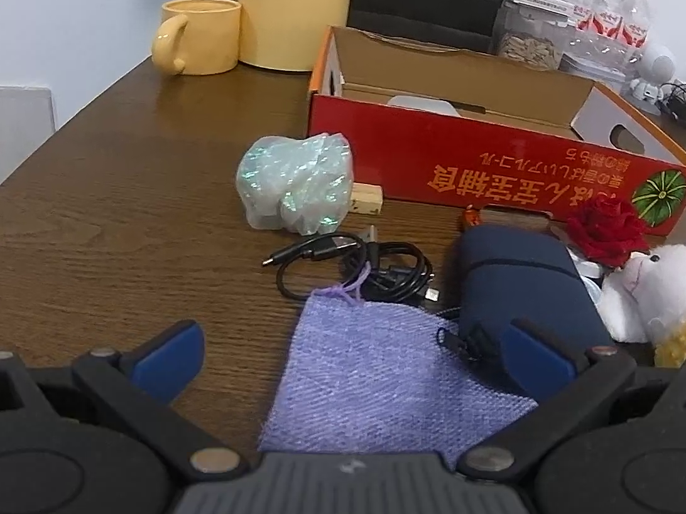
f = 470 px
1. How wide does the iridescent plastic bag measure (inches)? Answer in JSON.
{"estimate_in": 2.6}
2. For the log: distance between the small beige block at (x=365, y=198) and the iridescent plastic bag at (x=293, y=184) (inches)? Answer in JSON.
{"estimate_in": 2.8}
